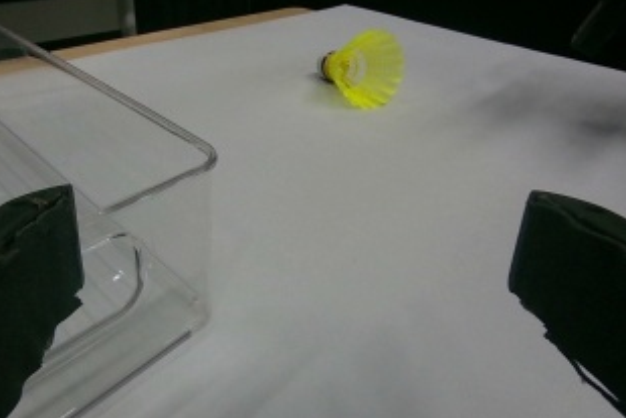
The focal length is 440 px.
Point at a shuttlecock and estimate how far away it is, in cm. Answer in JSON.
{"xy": [362, 67], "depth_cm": 38.4}
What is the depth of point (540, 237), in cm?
8.2
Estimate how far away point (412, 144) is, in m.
0.323
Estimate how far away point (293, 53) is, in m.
0.475
